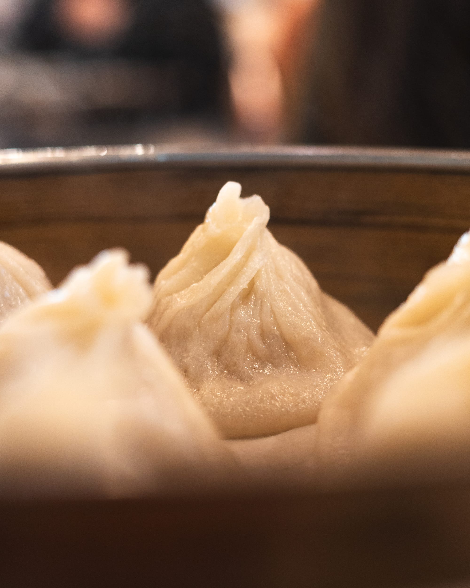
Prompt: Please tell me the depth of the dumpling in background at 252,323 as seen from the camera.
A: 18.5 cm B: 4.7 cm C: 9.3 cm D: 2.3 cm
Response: A

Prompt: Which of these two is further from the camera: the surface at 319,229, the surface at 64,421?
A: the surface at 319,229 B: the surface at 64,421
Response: A

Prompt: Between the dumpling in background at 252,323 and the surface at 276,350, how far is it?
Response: 0.7 cm

